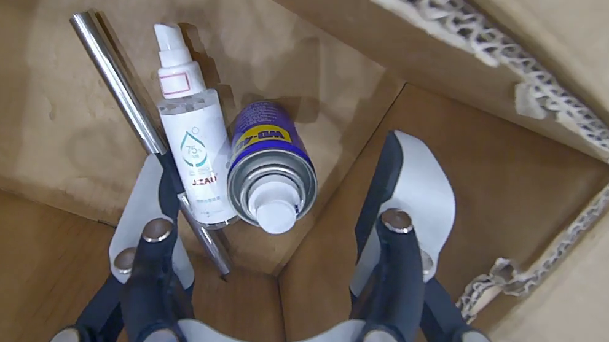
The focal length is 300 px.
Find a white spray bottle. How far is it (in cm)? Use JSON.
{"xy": [191, 112], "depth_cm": 18.3}
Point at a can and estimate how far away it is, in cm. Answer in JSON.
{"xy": [273, 184], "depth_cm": 13.9}
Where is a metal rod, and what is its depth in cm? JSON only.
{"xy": [90, 29], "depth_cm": 18.3}
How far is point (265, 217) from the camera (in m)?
0.134
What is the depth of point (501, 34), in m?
0.063
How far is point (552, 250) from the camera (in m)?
0.100
